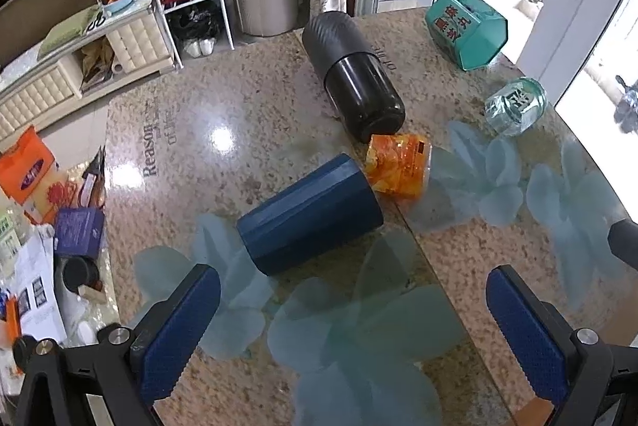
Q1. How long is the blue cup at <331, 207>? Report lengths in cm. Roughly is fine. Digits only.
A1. 11

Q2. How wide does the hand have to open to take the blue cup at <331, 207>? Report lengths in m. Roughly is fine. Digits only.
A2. 0.07

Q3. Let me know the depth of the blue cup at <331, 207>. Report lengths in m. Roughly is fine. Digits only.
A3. 0.26

